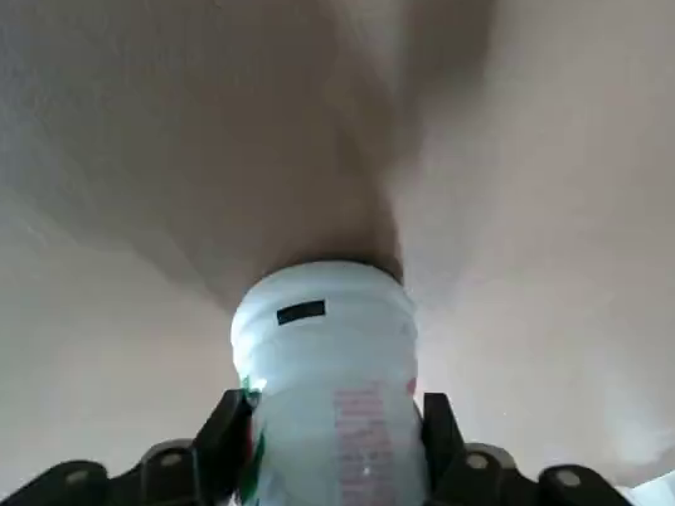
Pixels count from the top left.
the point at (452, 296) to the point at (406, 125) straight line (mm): 87
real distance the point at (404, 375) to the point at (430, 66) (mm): 86
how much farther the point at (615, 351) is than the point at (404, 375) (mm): 108
